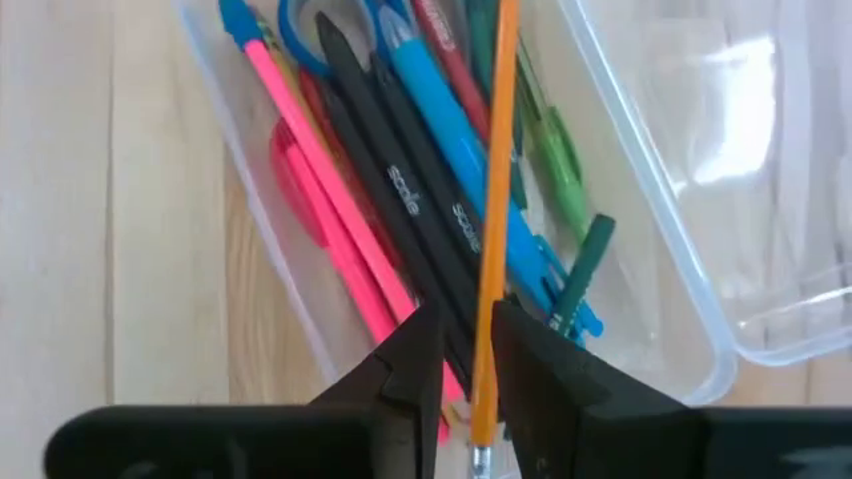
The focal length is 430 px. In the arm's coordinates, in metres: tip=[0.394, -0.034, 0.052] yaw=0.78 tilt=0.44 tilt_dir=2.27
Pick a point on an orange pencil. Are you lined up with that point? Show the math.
Orange pencil: at (495, 159)
Going straight down, the gripper lands at: (454, 307)
Gap right in the picture ≈ 0.014 m
Gap up in the picture ≈ 0.050 m
Picture right, in the arm's axes = (cos(yaw), sin(yaw)) = (cos(0.78), sin(0.78)) = (0.711, 0.703)
Picture up, in the arm's axes = (-sin(yaw), cos(yaw)) = (-0.703, 0.711)
Move = gap right × picture right + gap up × picture up = 0.014 × (0.711, 0.703) + 0.050 × (-0.703, 0.711) = (-0.025, 0.045) m
Goal = tip + move = (0.394, -0.034) + (-0.025, 0.045) = (0.369, 0.011) m
Length of the move = √((-0.025)² + 0.045²) = 0.051 m
Lined up (within 0.02 m)? 0.051 ≥ 0.02, so no
